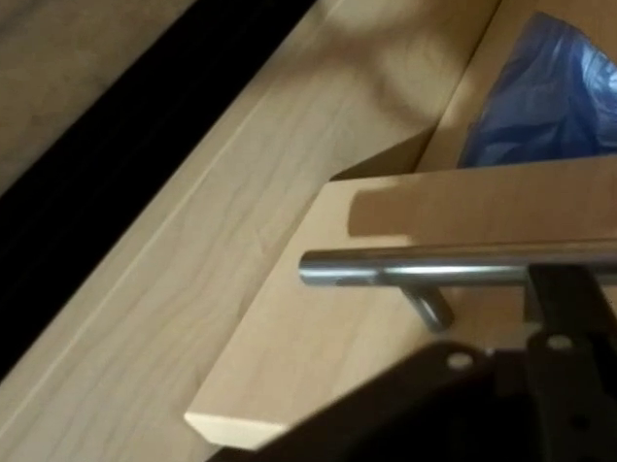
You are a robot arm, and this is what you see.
Q: Straight-line distance, the blue plastic bag at x=571, y=100 to the surface at x=114, y=279?
A: Taking depth into account, the blue plastic bag at x=571, y=100 and the surface at x=114, y=279 are 0.169 metres apart.
Q: How far back from the lens is the surface at x=162, y=436?
A: The surface at x=162, y=436 lies at roughly 0.240 metres from the camera.
Q: Figure out whether the blue plastic bag at x=571, y=100 or the surface at x=5, y=447 is nearer the camera.
A: The nearer to the camera, of the surface at x=5, y=447 and the blue plastic bag at x=571, y=100, is the surface at x=5, y=447.
Q: Determine the distance from the surface at x=148, y=39 to the surface at x=404, y=331.
A: The segment joining the surface at x=148, y=39 and the surface at x=404, y=331 has a length of 0.171 metres.
Q: Compute the depth of the surface at x=290, y=391 in camera coordinates.
A: Along the camera's viewing axis, the surface at x=290, y=391 is 0.231 metres out.
Q: Find the distance between the surface at x=404, y=331 and the camera.
A: The depth of the surface at x=404, y=331 is 0.226 metres.
Q: Which sits further from the lens, the surface at x=114, y=279 or the surface at x=148, y=39?
A: Of the surface at x=148, y=39 and the surface at x=114, y=279, the camera is farther from the surface at x=148, y=39.
